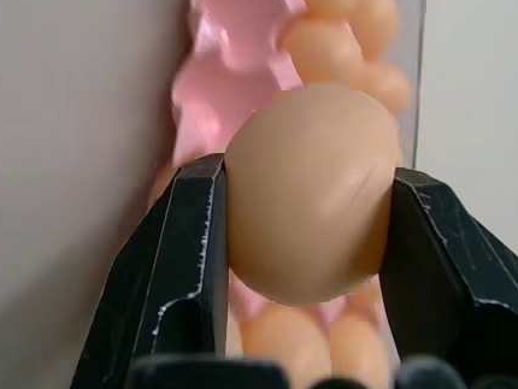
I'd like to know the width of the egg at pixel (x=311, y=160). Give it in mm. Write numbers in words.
Twenty-nine millimetres.

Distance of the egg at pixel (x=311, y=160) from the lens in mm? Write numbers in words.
Eighty-five millimetres.

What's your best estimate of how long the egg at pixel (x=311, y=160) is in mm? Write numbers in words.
Forty-four millimetres.

